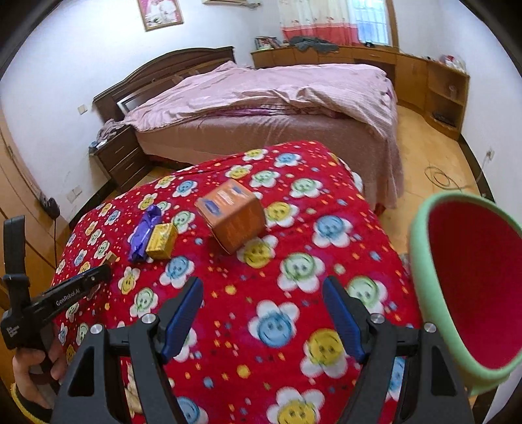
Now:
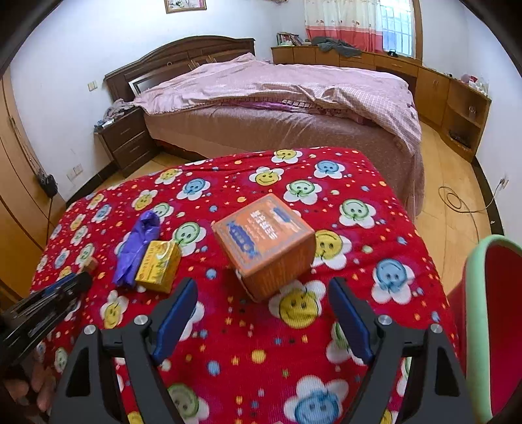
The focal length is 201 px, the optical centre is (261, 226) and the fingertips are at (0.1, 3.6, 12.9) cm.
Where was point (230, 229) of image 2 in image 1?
[205, 203]
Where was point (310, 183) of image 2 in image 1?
[271, 171]
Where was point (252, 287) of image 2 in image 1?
[221, 237]
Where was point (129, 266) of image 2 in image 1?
[140, 244]
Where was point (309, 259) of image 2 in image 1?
[262, 220]
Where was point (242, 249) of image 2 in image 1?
[212, 212]
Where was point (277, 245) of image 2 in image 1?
[232, 207]
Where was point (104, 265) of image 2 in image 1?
[120, 252]
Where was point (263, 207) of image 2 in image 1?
[226, 187]
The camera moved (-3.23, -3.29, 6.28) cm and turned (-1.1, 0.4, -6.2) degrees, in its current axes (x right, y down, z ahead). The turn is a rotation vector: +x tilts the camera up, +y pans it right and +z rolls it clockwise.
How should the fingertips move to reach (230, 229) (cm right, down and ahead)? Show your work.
Match in image 1: (205, 203)
Lens distortion: small
Corrected for the turn = (205, 203) rotated by (1.1, -0.4, 6.2) degrees = (206, 193)
Disparity in y = 193 - 229 = -36 px
Pixels from centre = 193 - 226 = -33 px
Depth = (focal length * move down - pixels from centre * move ahead) / disparity = (201 * (-3.29) - (-33) * 6.28) / (-36) = (-661.29 - (-207.24)) / (-36) = -454.05 / (-36) = 12.6 cm
Right of the camera = (x - centre x) * depth / focal length = (230 - 261) * 12.6 / 201 = -1.9 cm
Down from the camera = (y - centre y) * depth / focal length = (229 - 226) * 12.6 / 201 = 0.2 cm
Offset = (right, down, depth) - fingertips = (-1.9, 0.2, 12.6) - (0.1, 3.6, 12.9) = (-2.0, -3.4, -0.3) cm
Between the fingers? no
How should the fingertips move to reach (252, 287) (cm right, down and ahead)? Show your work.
Match in image 1: (221, 237)
Lens distortion: small
Corrected for the turn = (221, 237) rotated by (1.1, -0.4, 6.2) degrees = (219, 229)
Disparity in y = 229 - 287 = -58 px
Pixels from centre = 229 - 226 = 3 px
Depth = (focal length * move down - pixels from centre * move ahead) / disparity = (201 * (-3.29) - 3 * 6.28) / (-58) = (-661.29 - 18.84) / (-58) = -680.13 / (-58) = 11.7 cm
Right of the camera ≈ -0.5 cm
Down from the camera ≈ 3.7 cm
Offset = (right, down, depth) - fingertips = (-0.5, 3.7, 11.7) - (0.1, 3.6, 12.9) = (-0.6, 0.1, -1.2) cm
Between the fingers? yes
